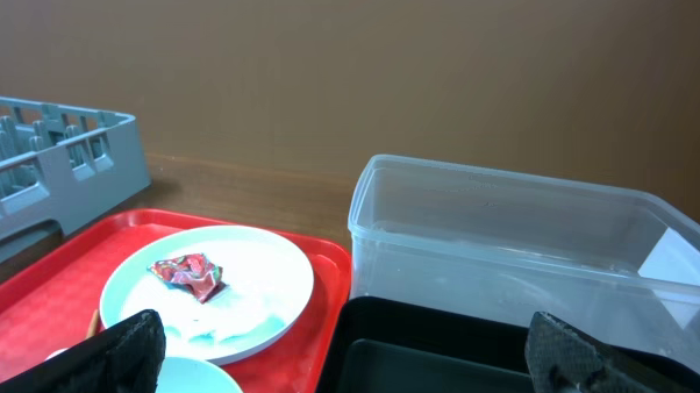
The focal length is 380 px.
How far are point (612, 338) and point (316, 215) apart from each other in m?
0.345

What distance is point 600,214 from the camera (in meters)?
0.423

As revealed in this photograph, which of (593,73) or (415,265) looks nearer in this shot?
(415,265)

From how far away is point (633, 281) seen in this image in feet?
0.891

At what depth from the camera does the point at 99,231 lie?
0.419 metres

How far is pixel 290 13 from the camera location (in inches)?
21.30

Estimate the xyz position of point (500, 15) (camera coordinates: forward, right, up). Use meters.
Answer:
(0.499, 0.201, 0.241)

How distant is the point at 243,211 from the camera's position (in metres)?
0.515

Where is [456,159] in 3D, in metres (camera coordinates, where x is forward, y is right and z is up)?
(0.596, 0.168, 0.058)

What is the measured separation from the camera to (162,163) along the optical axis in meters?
0.630

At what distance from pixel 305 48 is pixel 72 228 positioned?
0.387 m

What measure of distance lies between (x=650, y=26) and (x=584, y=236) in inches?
11.21

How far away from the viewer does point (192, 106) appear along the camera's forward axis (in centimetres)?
63.0

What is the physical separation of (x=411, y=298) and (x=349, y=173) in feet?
1.122

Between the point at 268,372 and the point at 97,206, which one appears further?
the point at 97,206

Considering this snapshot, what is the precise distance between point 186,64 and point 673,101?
71.2cm

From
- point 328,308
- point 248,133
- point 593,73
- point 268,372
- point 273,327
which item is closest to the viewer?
point 268,372

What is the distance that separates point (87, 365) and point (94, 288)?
352mm

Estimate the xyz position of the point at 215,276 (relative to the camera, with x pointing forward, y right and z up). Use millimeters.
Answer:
(362, -129, -77)

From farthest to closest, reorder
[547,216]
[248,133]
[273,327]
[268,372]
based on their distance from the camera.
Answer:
[248,133], [547,216], [273,327], [268,372]

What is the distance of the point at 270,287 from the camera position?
37.2 cm

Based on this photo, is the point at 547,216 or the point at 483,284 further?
the point at 547,216

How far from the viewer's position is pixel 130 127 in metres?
0.506
